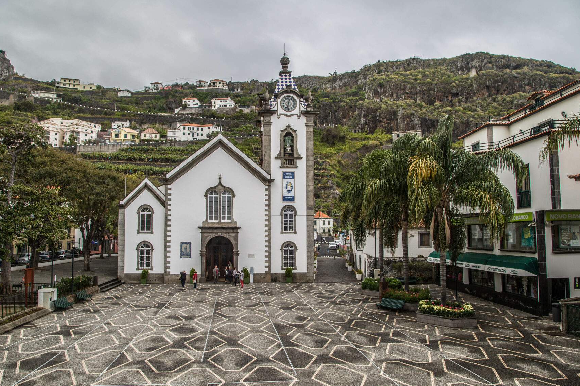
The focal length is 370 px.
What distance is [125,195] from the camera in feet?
122

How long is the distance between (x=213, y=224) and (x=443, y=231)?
57.4 ft

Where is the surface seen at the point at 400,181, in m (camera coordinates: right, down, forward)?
(5.54, -0.58, 18.59)

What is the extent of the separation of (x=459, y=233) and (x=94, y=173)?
2935 cm

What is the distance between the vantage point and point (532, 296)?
1865 centimetres

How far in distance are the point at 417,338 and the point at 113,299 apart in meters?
17.4

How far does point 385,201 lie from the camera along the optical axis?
20314 millimetres

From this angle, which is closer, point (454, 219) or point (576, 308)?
point (576, 308)

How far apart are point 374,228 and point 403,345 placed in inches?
487

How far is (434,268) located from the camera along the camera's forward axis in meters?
29.2

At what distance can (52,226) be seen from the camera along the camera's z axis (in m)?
20.8

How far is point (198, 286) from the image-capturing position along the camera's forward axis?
27.0 m

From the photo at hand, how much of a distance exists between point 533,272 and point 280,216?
17.2 meters

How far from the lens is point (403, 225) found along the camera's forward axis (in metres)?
19.9

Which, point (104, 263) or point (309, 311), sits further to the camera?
point (104, 263)

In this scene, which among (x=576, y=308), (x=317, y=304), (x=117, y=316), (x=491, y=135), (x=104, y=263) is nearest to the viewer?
(x=576, y=308)

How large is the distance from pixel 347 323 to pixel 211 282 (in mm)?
14646

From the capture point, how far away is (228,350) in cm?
1295

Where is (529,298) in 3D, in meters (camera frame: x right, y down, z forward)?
(12.07, 5.34, 18.72)

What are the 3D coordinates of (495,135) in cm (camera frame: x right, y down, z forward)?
(1465, -407, 2652)

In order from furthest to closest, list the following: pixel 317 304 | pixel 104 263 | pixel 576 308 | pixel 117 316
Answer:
pixel 104 263 → pixel 317 304 → pixel 117 316 → pixel 576 308

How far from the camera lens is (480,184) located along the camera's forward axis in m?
15.8

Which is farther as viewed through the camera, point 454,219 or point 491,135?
point 491,135
